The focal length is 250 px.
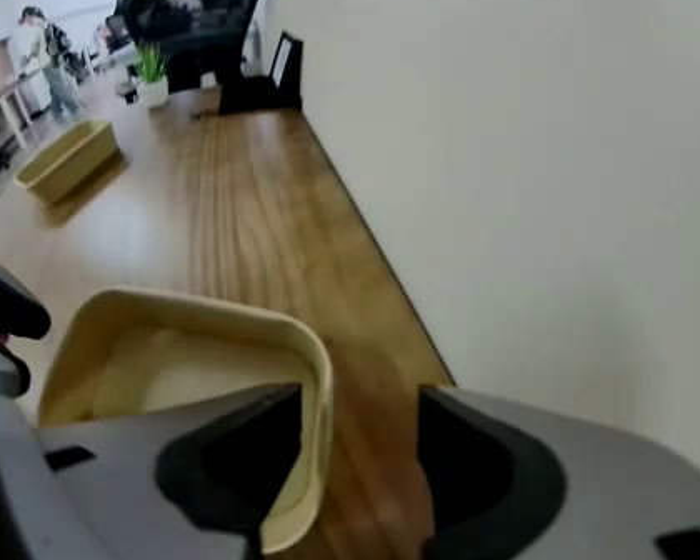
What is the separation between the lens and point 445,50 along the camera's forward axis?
10.0 centimetres

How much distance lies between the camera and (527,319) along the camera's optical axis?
106 millimetres

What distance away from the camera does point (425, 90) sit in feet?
0.409

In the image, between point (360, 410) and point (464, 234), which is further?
point (360, 410)

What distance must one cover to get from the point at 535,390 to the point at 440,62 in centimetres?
18.6

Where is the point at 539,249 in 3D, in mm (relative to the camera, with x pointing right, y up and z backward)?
(82, 12, -92)

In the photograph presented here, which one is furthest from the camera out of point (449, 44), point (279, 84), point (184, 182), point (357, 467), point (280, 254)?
point (279, 84)

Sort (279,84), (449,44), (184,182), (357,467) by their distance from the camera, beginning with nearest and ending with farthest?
(449,44) → (357,467) → (184,182) → (279,84)

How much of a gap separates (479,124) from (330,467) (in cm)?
20.9

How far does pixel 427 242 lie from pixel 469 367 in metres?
0.090

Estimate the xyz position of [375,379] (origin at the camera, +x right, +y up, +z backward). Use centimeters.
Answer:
(1.8, -6.9, -17.0)

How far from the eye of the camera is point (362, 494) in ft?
0.426

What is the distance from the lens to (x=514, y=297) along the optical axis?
0.111 metres

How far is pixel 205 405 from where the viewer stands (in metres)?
0.066

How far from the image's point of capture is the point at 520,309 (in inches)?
4.28

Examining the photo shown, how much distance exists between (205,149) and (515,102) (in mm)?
360

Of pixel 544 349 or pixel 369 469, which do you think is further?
pixel 369 469

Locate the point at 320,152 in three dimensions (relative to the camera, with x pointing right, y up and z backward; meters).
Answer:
(-0.040, 0.170, -0.311)

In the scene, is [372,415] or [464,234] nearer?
[464,234]

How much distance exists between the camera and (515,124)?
0.083m

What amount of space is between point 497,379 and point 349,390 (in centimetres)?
9.5

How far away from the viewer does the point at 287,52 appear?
13.24 inches

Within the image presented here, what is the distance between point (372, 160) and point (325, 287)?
0.119 meters
